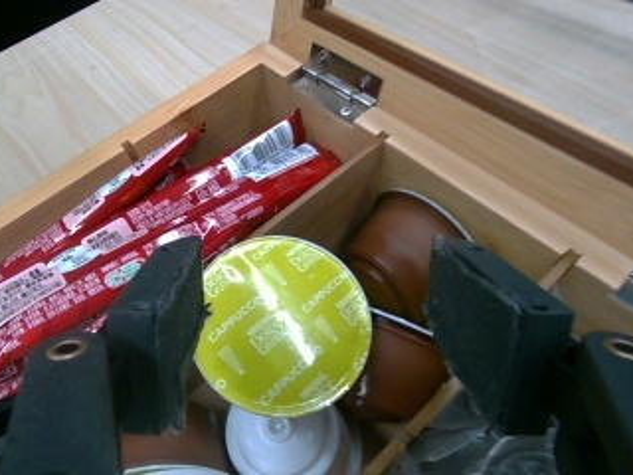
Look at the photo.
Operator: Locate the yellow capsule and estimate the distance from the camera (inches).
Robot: x=285, y=323, 4.8 inches
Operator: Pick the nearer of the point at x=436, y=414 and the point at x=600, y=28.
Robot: point at x=436, y=414
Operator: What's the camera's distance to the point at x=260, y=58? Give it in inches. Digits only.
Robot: 7.3
